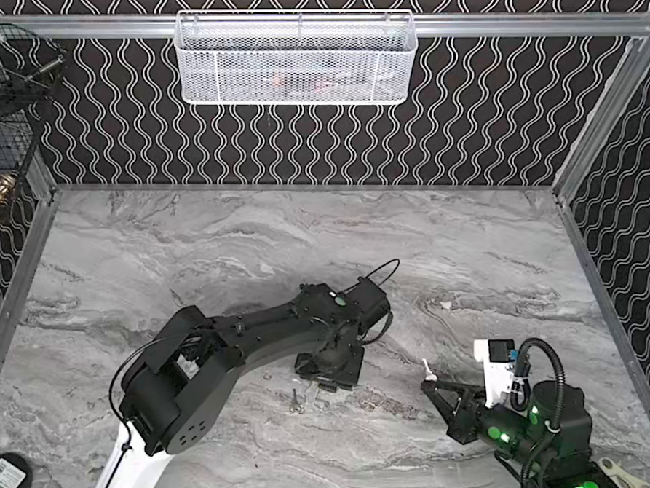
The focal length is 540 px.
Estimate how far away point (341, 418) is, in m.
0.902
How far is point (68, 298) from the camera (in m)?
1.043
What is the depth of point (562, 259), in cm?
111.2
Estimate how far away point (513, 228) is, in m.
1.159
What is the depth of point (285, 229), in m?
1.159
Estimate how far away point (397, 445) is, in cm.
87.4
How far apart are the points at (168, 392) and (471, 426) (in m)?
0.416
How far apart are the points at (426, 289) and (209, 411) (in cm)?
65.1
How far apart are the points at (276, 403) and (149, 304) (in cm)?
32.1
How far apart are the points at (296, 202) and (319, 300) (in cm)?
53.5
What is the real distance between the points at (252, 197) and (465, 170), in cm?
48.7
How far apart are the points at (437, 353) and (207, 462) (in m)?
0.440
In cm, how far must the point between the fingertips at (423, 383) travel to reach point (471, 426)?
10.7
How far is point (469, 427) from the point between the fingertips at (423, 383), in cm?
10.9
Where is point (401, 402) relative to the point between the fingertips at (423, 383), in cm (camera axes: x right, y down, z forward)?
-1.0, 5.9, 10.6
